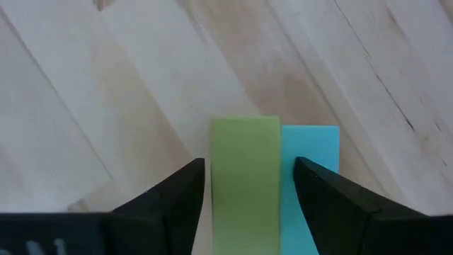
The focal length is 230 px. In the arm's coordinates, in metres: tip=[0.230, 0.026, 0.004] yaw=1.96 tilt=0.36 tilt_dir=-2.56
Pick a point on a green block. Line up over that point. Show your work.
Green block: pixel (245, 170)
Where the gripper would land: (252, 168)
Offset right in the image ≈ -0.003 m
Offset up in the image ≈ 0.001 m
Image right, in the arm's axes = (cos(yaw), sin(yaw)) = (cos(1.96), sin(1.96)) = (-0.379, 0.925)
Image up, in the arm's axes = (-sin(yaw), cos(yaw)) = (-0.925, -0.379)
Move = offset right × image right + offset up × image up = -0.003 × (-0.379, 0.925) + 0.001 × (-0.925, -0.379) = (0.000, -0.003) m
Goal = tip + move = (0.230, 0.026) + (0.000, -0.003) = (0.230, 0.023) m
Distance to move = √(0.000² + (-0.003)²) = 0.003 m
Lined up to begin with (within 0.02 m)? 0.003 < 0.02, so yes
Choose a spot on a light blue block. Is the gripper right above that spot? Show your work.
Light blue block: pixel (311, 144)
Where the gripper would land: (252, 168)
Offset right in the image ≈ 0.027 m
Offset up in the image ≈ 0.011 m
Image right, in the arm's axes = (cos(yaw), sin(yaw)) = (cos(1.96), sin(1.96)) = (-0.379, 0.925)
Image up, in the arm's axes = (-sin(yaw), cos(yaw)) = (-0.925, -0.379)
Move = offset right × image right + offset up × image up = 0.027 × (-0.379, 0.925) + 0.011 × (-0.925, -0.379) = (-0.020, 0.021) m
Goal = tip + move = (0.230, 0.026) + (-0.020, 0.021) = (0.210, 0.047) m
Distance to move = √((-0.020)² + 0.021²) = 0.029 m
Lined up (within 0.02 m)? 0.029 ≥ 0.02, so no
